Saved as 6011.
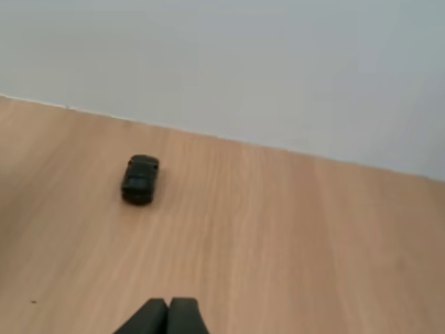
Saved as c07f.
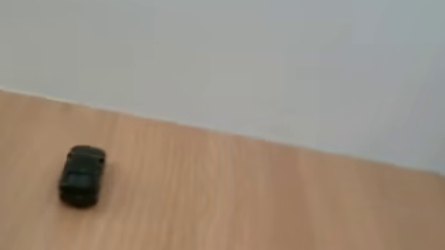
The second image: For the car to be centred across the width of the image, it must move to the right.
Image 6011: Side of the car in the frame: left.
